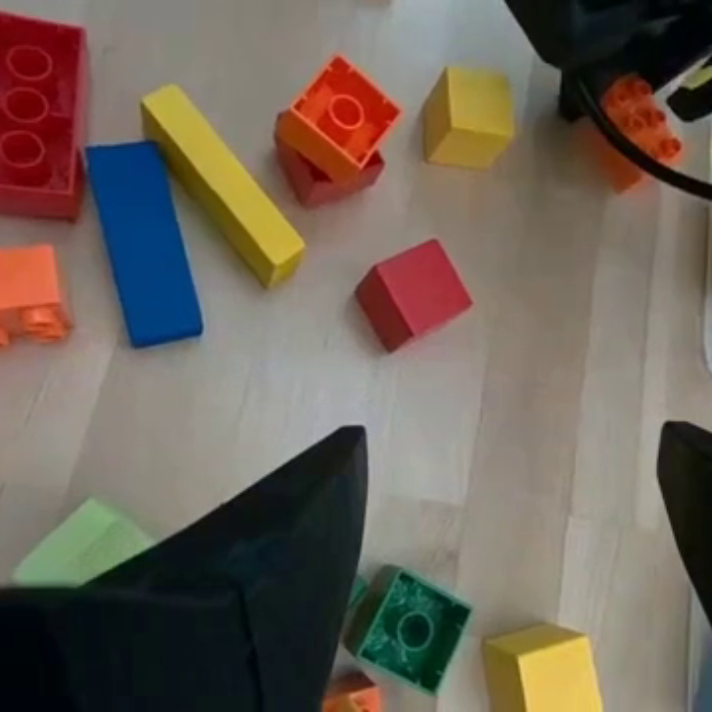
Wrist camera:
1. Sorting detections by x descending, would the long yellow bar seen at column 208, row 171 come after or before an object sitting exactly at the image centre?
after
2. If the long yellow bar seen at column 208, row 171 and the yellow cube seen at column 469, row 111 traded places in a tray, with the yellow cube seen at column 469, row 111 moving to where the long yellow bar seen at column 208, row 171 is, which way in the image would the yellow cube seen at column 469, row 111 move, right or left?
left
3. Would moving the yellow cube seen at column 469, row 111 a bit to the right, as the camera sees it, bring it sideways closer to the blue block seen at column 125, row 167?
no
